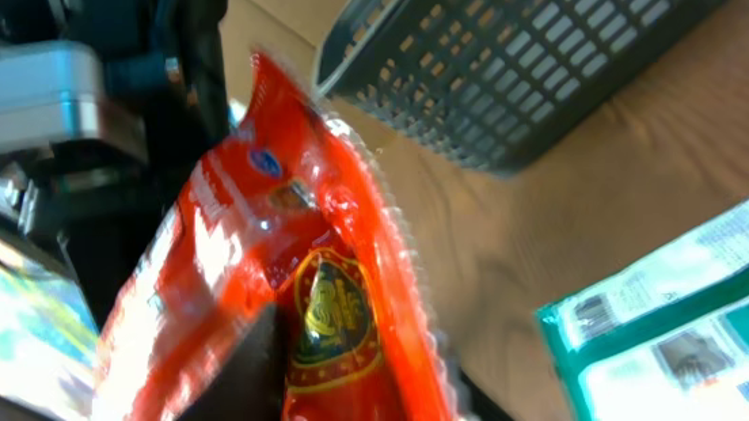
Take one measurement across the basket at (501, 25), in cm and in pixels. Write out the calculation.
True span ≈ 42.3 cm
Opposite edges: (320, 52), (661, 52)
Apparent span = 661 − 320 = 341 px
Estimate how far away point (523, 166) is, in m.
0.57
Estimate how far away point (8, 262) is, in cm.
38.0
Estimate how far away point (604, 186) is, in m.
0.45
